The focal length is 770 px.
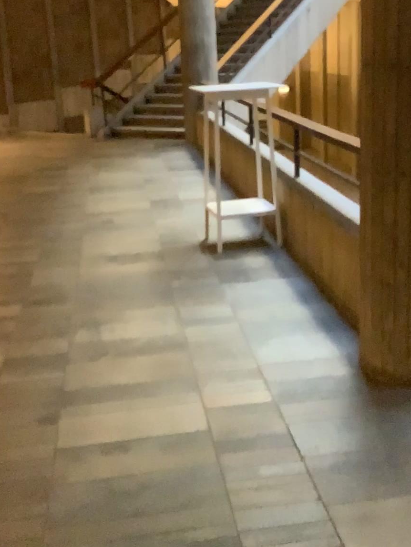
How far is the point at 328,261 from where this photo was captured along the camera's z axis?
14.2 ft

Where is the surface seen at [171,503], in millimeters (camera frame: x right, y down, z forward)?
(-114, 772, 2632)

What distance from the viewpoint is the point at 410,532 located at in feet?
7.91

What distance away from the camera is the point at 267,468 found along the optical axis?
2.81 meters

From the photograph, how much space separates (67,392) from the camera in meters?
3.49

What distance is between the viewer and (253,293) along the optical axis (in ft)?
15.4

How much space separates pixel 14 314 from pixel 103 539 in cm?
228

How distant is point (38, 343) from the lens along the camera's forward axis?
4.08 meters

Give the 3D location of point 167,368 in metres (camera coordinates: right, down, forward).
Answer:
(-0.18, 0.45, 3.70)

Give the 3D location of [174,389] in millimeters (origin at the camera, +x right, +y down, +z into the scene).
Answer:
(-136, 518, 3474)

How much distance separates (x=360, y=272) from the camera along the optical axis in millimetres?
3465

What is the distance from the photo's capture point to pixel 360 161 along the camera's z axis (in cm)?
329

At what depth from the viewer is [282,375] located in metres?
3.56
